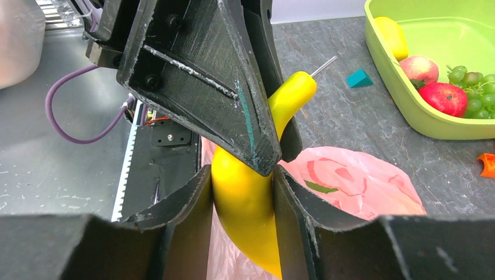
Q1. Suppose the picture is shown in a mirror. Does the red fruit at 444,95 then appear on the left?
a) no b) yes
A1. b

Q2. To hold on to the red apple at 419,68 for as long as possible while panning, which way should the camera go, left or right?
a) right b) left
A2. a

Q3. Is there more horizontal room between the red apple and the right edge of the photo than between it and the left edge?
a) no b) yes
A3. a

